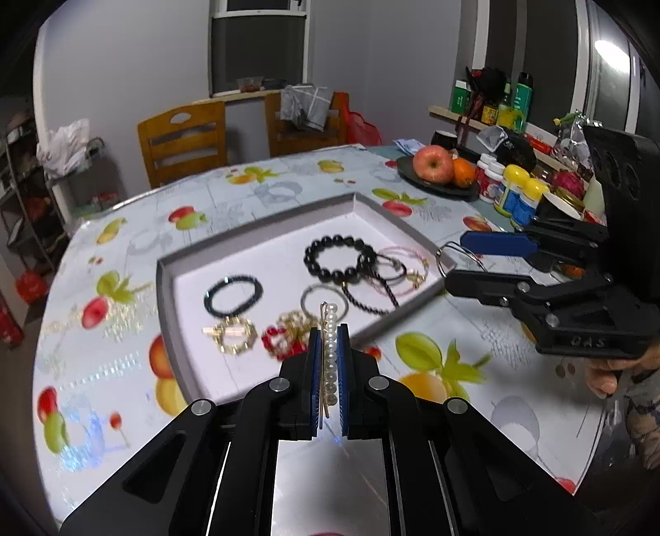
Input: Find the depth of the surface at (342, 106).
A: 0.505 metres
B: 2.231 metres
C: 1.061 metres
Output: C
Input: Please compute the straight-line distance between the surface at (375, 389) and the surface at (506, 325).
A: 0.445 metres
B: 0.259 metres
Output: B
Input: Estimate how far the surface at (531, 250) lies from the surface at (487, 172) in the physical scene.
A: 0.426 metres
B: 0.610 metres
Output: A
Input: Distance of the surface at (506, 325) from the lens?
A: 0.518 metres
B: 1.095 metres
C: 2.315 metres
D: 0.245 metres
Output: D
